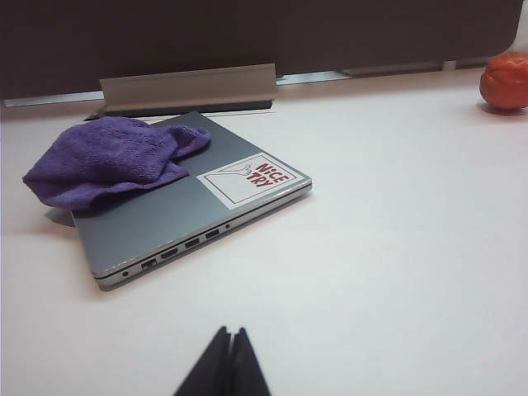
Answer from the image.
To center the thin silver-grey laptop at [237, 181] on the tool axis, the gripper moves 0.032 metres left and 0.121 metres down.
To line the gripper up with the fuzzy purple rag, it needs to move 0.179 metres left.
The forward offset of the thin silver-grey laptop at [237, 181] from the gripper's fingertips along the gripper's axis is 0.300 metres.
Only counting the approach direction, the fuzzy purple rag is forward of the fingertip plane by 0.314 metres.
